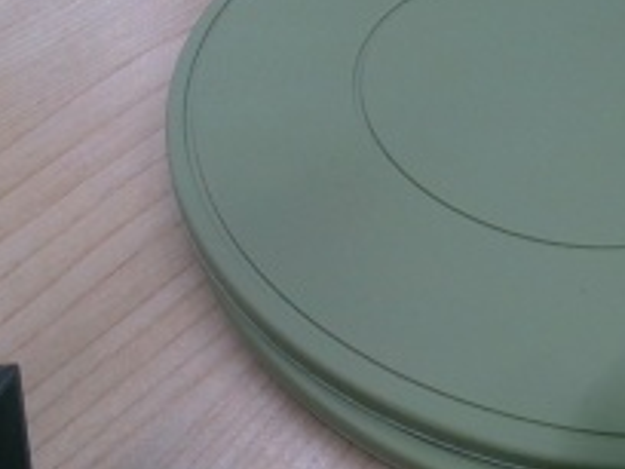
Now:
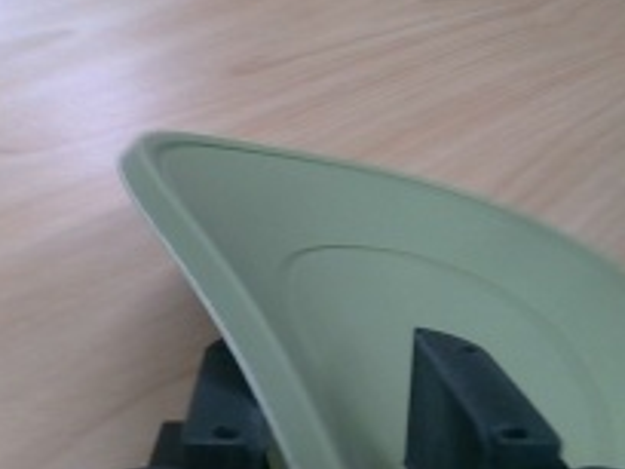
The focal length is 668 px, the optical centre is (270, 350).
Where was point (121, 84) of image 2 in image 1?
out of view
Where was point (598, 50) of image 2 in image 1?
out of view
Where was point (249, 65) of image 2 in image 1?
out of view
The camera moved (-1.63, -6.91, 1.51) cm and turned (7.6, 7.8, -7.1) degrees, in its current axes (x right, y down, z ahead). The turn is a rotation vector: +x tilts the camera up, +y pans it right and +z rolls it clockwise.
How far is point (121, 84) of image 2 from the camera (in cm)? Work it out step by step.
In image 1: out of view, so can't triangulate
Estimated depth ≈ 23.2 cm
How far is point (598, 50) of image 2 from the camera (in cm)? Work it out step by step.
In image 1: out of view, so can't triangulate
Estimated depth ≈ 29.5 cm
